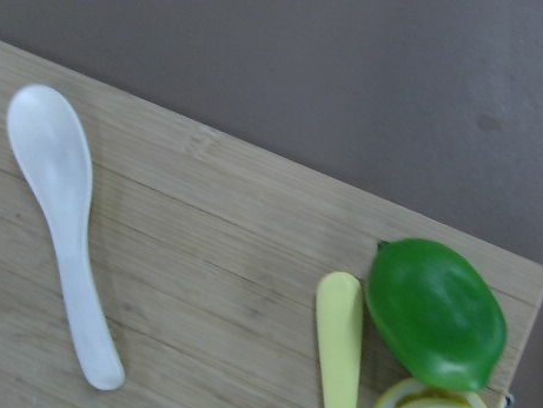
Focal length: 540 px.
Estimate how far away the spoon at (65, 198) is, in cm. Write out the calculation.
Actual span: about 15.2 cm
Edges: (30, 85), (123, 379)
Apparent span = sqrt((123 - 30)^2 + (379 - 85)^2) = 308 px
Depth = focal length * actual span / apparent span = 540 * 15.2 / 308 = 26.6 cm
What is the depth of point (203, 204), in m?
0.279
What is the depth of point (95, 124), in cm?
28.7
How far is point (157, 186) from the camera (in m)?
0.281
